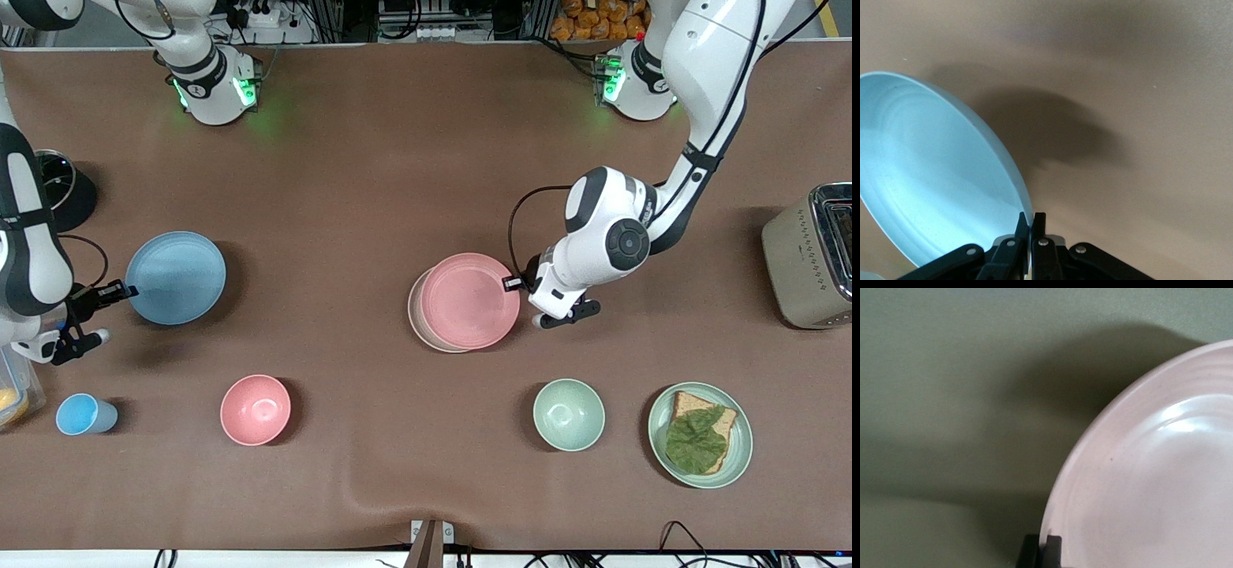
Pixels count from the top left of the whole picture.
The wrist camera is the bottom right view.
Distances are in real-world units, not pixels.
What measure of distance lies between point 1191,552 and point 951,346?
0.193m

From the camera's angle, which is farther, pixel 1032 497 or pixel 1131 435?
pixel 1032 497

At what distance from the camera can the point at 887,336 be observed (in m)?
0.163

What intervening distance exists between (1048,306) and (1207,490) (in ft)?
0.466

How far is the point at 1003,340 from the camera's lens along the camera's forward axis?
17.3 centimetres

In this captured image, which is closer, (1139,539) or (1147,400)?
(1147,400)

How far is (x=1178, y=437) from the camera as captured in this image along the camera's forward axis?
176 millimetres

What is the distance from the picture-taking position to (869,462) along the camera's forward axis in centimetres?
18.2

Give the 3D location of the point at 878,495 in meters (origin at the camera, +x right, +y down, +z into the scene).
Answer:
(-0.097, 0.040, 0.189)

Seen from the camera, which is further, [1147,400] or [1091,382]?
[1091,382]

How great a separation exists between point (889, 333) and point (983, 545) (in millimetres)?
138

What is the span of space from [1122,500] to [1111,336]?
0.093m

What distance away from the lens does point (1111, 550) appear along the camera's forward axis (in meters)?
0.188

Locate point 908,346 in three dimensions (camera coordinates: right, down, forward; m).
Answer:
(-0.069, -0.041, 0.166)

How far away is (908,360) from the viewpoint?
0.552 ft

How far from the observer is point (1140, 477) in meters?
0.182

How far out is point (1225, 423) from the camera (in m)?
0.175
